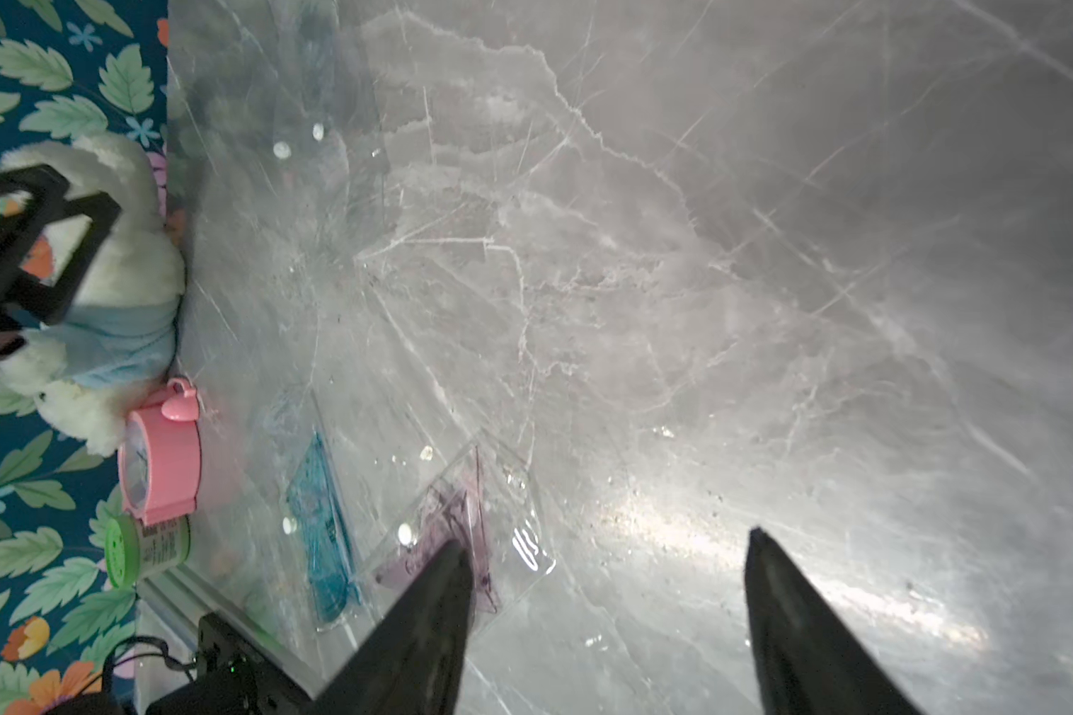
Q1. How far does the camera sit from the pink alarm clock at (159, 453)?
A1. Approx. 0.486 m

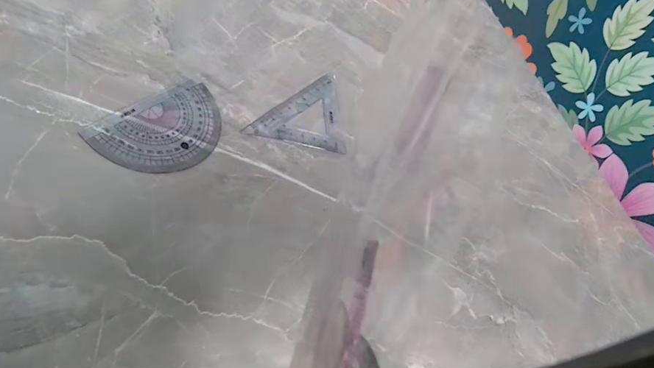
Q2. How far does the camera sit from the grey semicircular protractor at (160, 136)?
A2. Approx. 0.333 m

